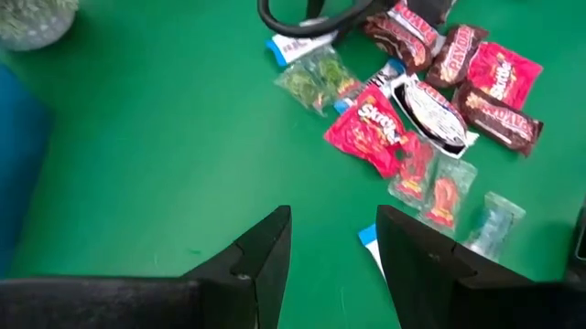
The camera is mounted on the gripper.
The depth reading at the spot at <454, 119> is 28 cm.
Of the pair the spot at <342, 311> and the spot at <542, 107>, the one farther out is the spot at <542, 107>.
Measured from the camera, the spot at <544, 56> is 35 cm away.
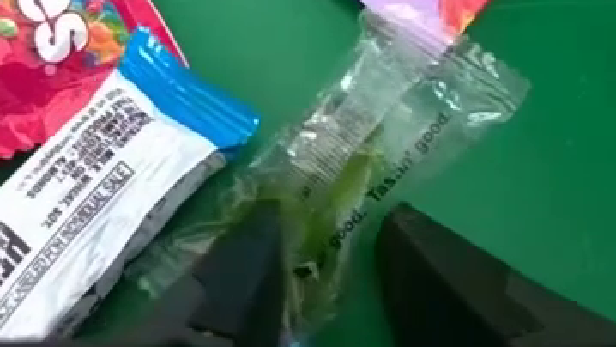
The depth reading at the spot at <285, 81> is 12 cm.
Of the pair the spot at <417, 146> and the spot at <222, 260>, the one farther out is the spot at <417, 146>.
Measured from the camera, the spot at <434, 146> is 12 cm away.
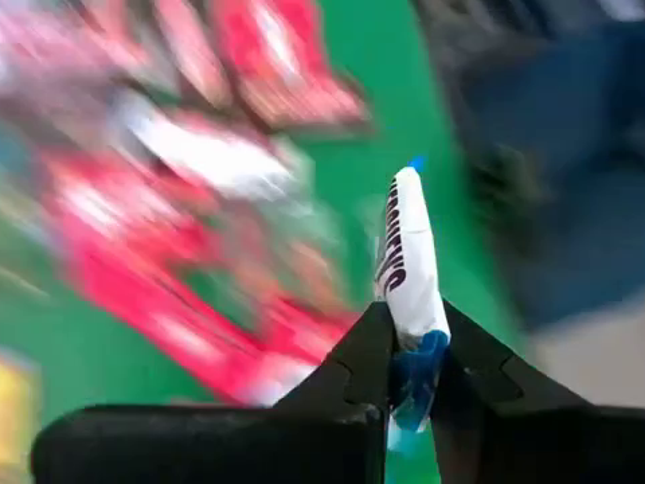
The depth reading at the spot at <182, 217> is 24 cm.
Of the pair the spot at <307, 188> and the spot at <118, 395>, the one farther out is the spot at <307, 188>.
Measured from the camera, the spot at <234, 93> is 27 cm away.
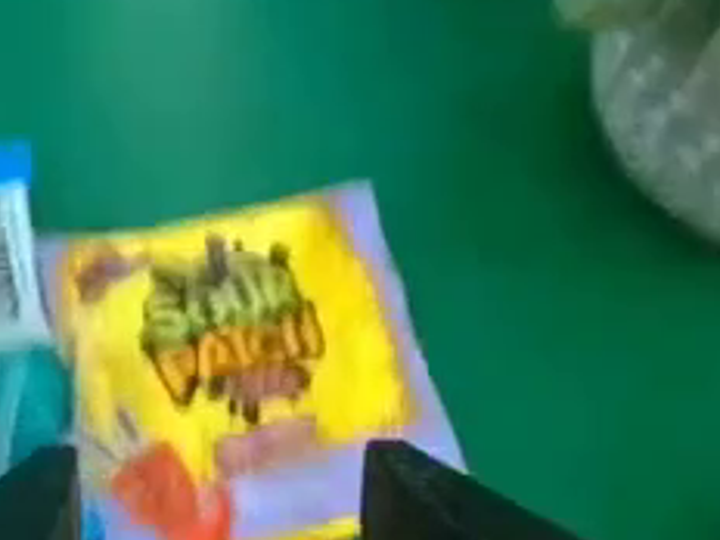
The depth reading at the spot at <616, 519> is 24 cm.
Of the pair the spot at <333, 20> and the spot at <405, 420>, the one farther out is the spot at <333, 20>.
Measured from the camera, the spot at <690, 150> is 25 cm away.
